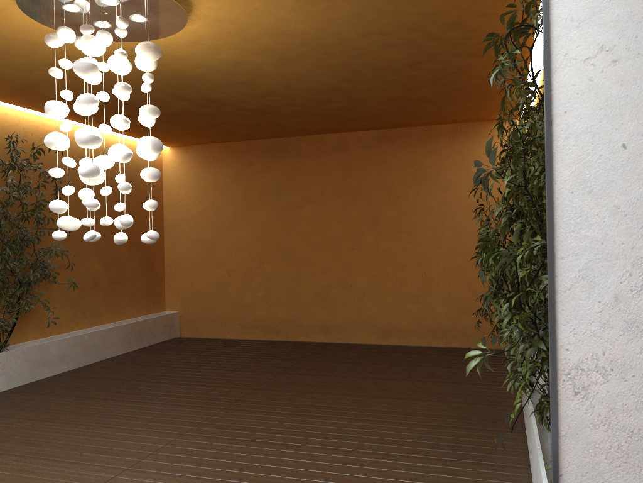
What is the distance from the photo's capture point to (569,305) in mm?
1809

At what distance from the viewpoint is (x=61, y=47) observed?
4.30 m

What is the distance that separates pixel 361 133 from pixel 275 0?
174 inches

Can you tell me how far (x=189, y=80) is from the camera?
5.23 metres

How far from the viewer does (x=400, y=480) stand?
11.1 ft

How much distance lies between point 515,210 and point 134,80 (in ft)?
13.5

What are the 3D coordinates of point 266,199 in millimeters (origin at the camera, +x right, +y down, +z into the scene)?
(-821, -624, 8319)

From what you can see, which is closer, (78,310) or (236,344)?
(78,310)

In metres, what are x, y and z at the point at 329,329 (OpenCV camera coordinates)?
(0.12, 1.26, 8.03)

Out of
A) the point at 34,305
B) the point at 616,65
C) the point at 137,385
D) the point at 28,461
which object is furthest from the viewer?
the point at 34,305

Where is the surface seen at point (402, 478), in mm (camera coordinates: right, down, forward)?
(491, 1443, 3390)

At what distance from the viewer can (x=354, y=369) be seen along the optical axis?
628cm

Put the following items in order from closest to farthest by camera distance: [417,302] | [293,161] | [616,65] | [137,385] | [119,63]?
[616,65] → [119,63] → [137,385] → [417,302] → [293,161]

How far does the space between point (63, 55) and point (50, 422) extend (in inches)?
118

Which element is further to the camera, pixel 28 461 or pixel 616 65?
pixel 28 461

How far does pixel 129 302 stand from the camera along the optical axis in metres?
8.02

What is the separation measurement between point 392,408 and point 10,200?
462 centimetres

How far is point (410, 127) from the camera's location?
7.66 m

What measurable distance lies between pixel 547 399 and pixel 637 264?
1.07 m

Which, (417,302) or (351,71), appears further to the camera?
(417,302)

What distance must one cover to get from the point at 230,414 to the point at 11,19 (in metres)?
3.38

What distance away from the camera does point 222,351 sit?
749 cm

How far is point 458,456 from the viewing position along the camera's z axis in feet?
12.2
